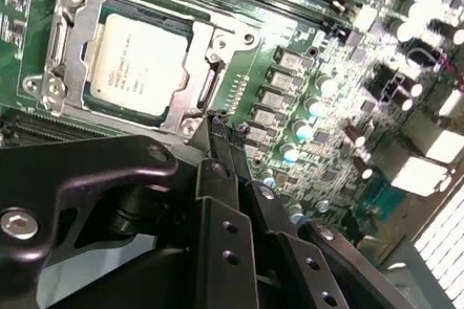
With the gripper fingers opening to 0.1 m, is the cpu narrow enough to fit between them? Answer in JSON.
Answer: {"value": true}
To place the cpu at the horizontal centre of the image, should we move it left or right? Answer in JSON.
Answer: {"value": "right"}
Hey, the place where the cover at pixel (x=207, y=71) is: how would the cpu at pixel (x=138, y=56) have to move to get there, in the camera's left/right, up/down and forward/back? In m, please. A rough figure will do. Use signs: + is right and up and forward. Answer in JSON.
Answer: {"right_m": 0.03, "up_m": -0.01, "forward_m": 0.01}
